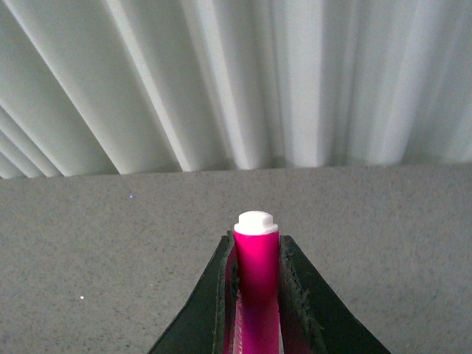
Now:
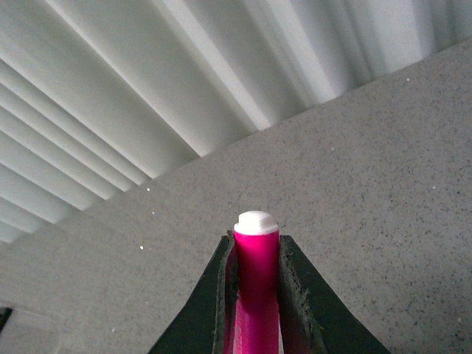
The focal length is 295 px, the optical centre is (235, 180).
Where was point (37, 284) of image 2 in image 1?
out of view
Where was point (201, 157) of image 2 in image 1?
[120, 173]
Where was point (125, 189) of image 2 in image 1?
[29, 175]
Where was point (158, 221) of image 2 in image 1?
[57, 225]
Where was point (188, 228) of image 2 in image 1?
[86, 244]
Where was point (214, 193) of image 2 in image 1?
[120, 216]
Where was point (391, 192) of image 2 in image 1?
hidden
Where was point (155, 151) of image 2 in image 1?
[75, 152]
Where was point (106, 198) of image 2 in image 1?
[6, 176]
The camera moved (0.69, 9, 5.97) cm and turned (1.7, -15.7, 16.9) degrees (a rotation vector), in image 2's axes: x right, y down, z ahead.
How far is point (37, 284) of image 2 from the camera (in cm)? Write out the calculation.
Same point in image 1: out of view, so can't triangulate
Estimated depth ≈ 63.0 cm
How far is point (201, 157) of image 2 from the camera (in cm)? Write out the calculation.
Same point in image 1: (120, 173)
Lens distortion: small
With the camera's turn undone = (120, 173) rotated by (-1.7, 15.7, -16.9) degrees = (209, 202)
Parallax in y = 202 − 157 = 45 px
Pixels from centre = 202 − 180 = 22 px
Depth = (focal length × move down − pixels from centre × move ahead) ÷ parallax = (295 × 9 − 22 × 5.97) ÷ 45 = (2655 − 131.34) ÷ 45 = 2523.66 ÷ 45 = 56.1 cm
